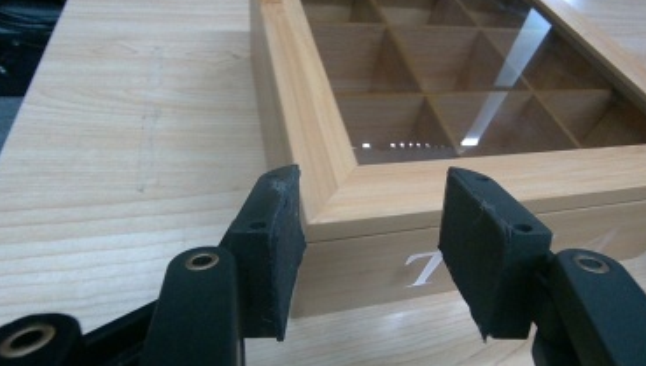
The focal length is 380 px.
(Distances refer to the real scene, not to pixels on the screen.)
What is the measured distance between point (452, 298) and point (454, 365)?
0.04 metres

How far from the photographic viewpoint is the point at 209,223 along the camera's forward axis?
0.22m

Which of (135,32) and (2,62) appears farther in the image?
(2,62)

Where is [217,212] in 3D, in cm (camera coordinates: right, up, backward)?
(-6.1, -1.7, -22.5)

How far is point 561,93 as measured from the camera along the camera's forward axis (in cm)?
21.7

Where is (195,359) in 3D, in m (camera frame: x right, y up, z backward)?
(-0.017, -0.023, -0.050)

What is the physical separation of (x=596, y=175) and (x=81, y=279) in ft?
0.80

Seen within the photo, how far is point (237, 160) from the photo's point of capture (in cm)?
25.2

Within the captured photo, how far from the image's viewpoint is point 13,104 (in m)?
1.07

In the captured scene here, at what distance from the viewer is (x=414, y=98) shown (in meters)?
0.20

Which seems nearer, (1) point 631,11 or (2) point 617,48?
(2) point 617,48

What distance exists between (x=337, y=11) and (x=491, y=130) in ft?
0.50

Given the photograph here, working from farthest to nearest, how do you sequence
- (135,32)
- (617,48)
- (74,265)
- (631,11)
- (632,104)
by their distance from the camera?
(631,11) → (135,32) → (617,48) → (632,104) → (74,265)

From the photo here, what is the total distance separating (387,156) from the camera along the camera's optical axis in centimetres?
22.1

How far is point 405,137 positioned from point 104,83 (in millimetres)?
222

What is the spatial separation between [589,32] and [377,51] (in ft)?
0.51

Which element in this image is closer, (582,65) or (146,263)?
(146,263)

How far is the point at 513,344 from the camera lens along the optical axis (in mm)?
194

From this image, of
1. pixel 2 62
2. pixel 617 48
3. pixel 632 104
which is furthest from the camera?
pixel 2 62

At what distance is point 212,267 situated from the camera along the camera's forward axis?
69mm

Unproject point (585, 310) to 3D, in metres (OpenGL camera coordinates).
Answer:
(0.040, -0.019, -0.055)

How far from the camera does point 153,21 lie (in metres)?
0.34

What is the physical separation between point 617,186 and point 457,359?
0.11 meters
